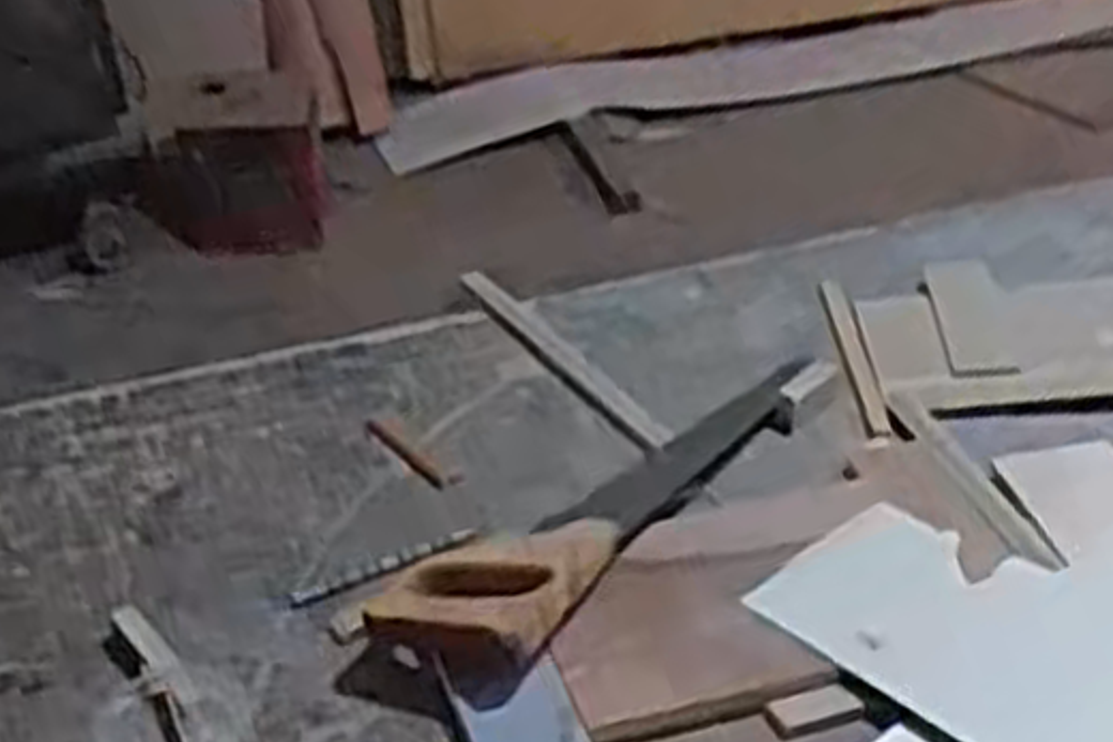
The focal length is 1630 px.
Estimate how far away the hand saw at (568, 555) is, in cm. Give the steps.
Endpoints: (438, 667), (803, 358)
Real size ≈ 30.3 cm
Apparent size = √((803 - 438)² + (667 - 358)²) = 478 px
Depth = focal length · real size / apparent size = 1630 · 30.3 / 478 = 103.3 cm
